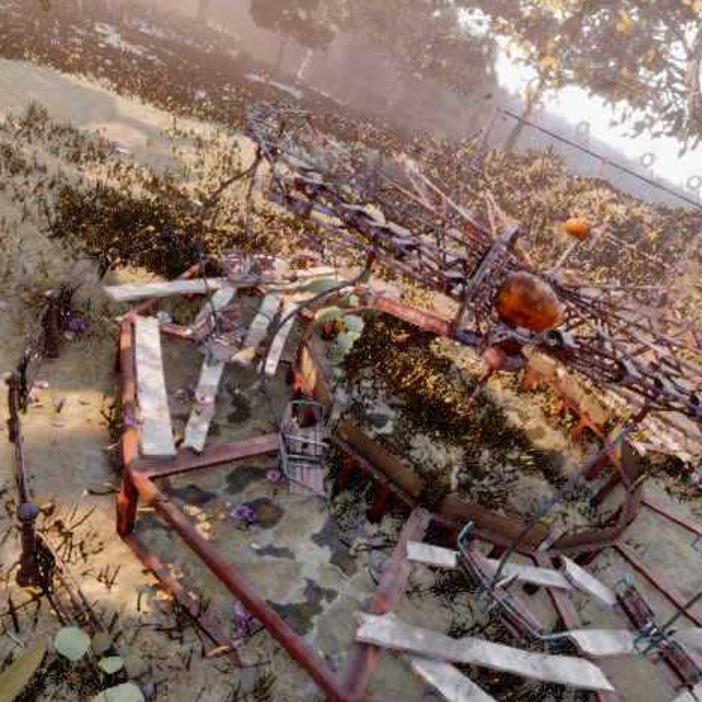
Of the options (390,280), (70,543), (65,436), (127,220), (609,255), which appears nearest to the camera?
(70,543)

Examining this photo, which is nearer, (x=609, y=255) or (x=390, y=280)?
(x=390, y=280)

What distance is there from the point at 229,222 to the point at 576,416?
10605 millimetres

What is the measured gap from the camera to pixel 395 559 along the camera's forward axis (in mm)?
5401

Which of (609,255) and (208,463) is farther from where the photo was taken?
(609,255)

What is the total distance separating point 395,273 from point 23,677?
14.3 meters

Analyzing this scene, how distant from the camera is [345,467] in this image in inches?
268

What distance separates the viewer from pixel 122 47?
2850 cm

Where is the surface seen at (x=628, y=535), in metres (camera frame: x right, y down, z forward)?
(5.59, 3.71, 8.98)

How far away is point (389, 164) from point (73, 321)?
90.3 feet

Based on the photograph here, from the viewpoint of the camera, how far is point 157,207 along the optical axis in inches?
489

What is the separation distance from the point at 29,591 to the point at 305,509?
312 centimetres

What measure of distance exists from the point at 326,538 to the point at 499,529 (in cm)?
234

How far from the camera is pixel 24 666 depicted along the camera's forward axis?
2602 millimetres

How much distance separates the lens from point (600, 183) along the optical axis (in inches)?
1586

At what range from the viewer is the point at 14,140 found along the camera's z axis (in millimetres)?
12334

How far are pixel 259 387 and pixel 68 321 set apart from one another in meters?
3.18

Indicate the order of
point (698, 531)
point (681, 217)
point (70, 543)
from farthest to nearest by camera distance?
point (681, 217), point (698, 531), point (70, 543)

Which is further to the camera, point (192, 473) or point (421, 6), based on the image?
point (421, 6)

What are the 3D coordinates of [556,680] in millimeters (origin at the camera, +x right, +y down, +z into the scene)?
(2165, 3464, 4619)

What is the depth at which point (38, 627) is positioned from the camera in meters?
4.74

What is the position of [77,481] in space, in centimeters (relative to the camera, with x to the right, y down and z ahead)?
(-350, 171, 637)

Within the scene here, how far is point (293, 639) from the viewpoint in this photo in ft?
14.0
